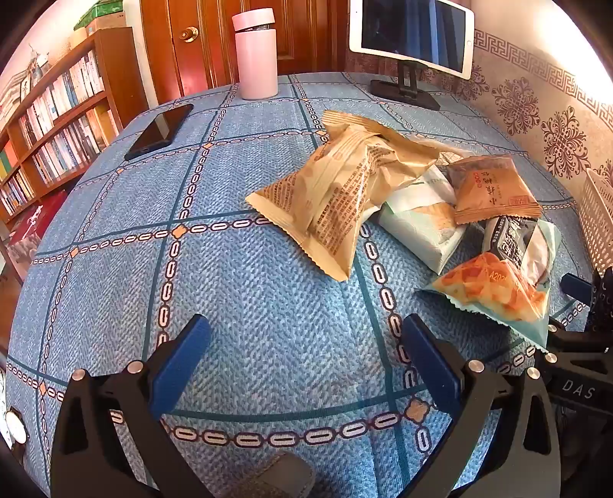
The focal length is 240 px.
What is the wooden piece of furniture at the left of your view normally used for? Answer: It is a bookcase, normally used for storing and displaying books.
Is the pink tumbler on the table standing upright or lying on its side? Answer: The pink tumbler is standing upright.
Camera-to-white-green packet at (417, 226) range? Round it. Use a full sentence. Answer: Judging by eye, the white-green packet at (417, 226) is 13 cm from the camera.
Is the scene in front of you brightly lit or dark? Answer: The scene is brightly lit, so the table and the things on it are easy to see.
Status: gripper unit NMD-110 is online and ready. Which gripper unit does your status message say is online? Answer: The status message says gripper unit NMD-110 is online.
